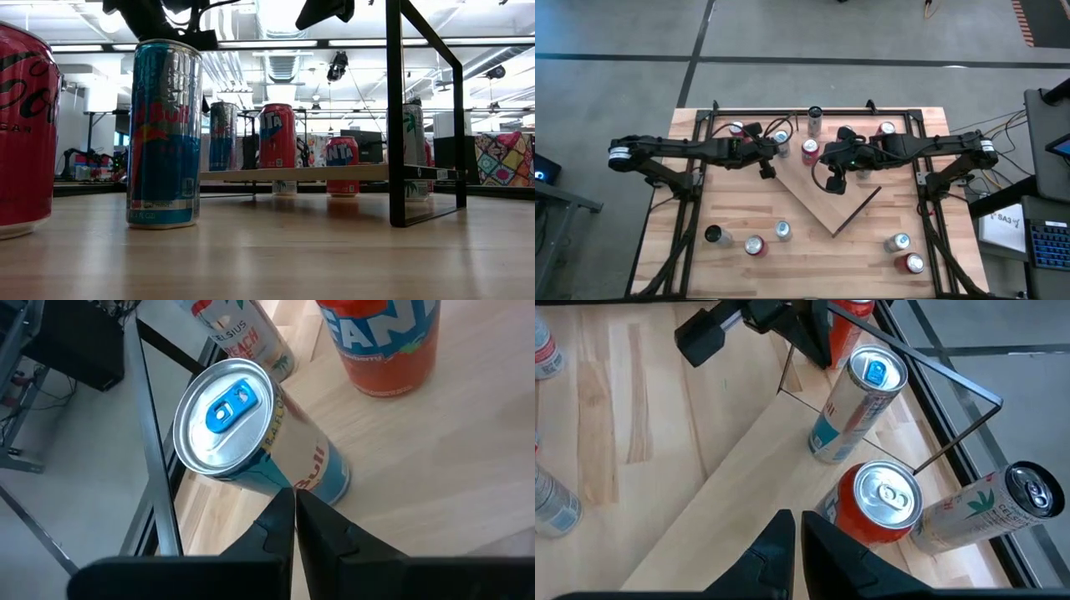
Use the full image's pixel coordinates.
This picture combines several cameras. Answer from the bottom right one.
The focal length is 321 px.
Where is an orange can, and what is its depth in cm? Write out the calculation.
Position in the image: (878, 499)
Endpoints: (843, 476), (912, 527)
Apparent size = sqrt((912 - 843)^2 + (527 - 476)^2) = 86 px
Real size ≈ 6.1 cm
Distance from the camera = focal length * real size / apparent size = 321 * 6.1 / 86 = 22.8 cm
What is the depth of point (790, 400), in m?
0.409
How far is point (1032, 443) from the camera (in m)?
1.671
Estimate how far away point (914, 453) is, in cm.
46.2
